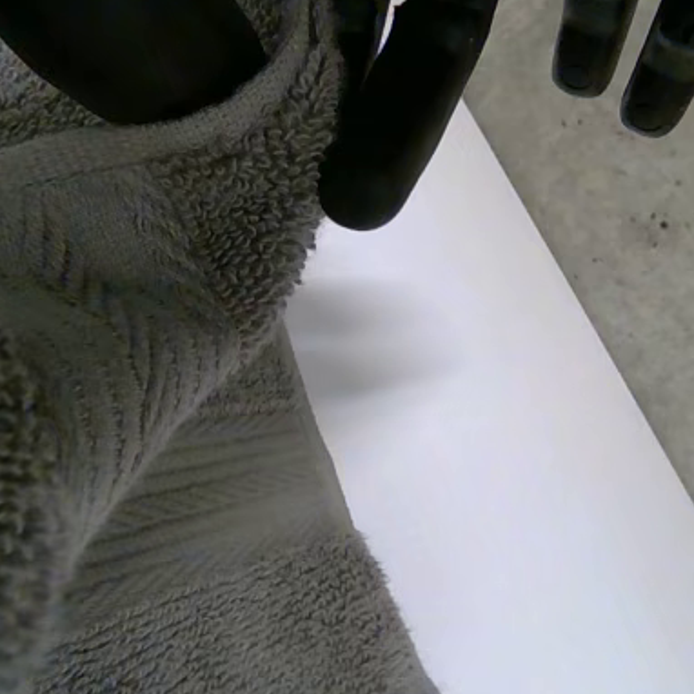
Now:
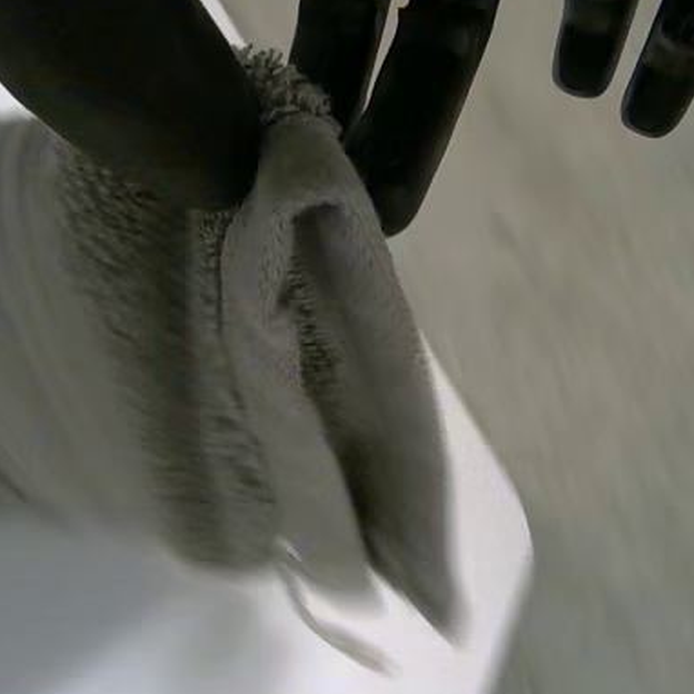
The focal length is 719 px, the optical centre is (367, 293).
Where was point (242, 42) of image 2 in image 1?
[533, 228]
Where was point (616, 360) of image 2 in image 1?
out of view
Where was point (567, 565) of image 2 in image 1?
out of view
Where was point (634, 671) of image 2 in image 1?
out of view
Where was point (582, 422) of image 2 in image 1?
out of view
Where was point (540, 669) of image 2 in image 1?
out of view
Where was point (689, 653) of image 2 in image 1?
out of view
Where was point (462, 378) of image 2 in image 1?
out of view
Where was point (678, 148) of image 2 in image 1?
out of view
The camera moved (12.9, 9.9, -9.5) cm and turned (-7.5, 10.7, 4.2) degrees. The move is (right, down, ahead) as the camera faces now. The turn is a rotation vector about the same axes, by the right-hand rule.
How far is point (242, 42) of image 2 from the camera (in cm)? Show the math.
Same point in image 1: (533, 228)
Lens distortion: small
With the camera's turn undone = (533, 228) rotated by (7.5, -10.7, -4.2) degrees = (389, 127)
Parallax in x = 389 − 242 = 147 px
Pixels from centre = 389 − 367 = 22 px
Depth = (focal length × move right − pixels from centre × move ahead) ÷ parallax = (719 × 12.9 − 22 × (-9.5)) ÷ 147 = (9275.1 − (-209)) ÷ 147 = 9484.1 ÷ 147 = 64.5 cm
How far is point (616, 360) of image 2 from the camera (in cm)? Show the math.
Same point in image 1: out of view, so can't triangulate
Depth ≈ 56.9 cm
